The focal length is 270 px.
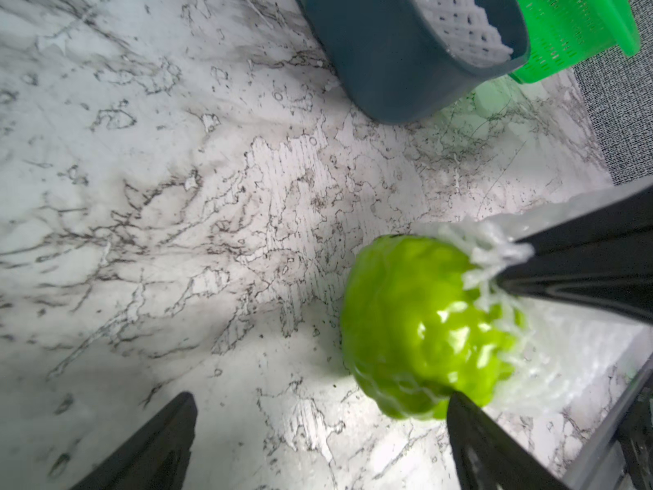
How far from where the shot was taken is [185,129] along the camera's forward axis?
0.123 m

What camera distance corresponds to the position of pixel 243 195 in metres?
0.131

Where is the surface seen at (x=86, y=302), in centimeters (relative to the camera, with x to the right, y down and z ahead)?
(-8.3, 1.9, 9.0)

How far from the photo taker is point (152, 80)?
0.120m

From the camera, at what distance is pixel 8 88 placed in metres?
0.092

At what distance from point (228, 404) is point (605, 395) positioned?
0.390 meters

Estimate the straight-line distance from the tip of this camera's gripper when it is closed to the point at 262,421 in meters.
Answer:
0.034

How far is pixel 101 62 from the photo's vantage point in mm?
110

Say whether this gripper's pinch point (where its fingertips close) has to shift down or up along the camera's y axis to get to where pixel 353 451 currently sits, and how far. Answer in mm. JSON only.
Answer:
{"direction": "down", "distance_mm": 41}

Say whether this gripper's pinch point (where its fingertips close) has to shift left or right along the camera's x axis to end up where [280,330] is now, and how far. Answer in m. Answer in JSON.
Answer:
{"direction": "left", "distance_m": 0.018}

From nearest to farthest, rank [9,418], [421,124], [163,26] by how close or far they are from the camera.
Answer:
[9,418], [163,26], [421,124]

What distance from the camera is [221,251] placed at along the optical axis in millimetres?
119

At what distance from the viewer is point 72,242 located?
0.092 m

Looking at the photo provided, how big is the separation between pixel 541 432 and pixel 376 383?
0.211 metres

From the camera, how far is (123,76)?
11.4 cm

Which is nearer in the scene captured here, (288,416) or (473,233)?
(473,233)

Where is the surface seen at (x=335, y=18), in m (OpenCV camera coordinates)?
(0.005, -0.123, 0.162)

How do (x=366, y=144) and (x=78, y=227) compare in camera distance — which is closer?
(x=78, y=227)

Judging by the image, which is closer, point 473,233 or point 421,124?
point 473,233

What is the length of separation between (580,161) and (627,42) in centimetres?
19.1

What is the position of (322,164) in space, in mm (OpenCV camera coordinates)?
(-3, -44, 162)

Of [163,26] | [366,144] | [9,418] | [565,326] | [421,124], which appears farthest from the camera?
[421,124]

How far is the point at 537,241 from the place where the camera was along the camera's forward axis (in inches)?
3.30

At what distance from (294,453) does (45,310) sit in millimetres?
106

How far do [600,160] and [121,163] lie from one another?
0.690m

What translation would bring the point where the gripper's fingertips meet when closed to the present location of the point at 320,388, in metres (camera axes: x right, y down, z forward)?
(0.001, 0.012, 0.036)

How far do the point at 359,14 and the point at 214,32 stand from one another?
3.05 inches
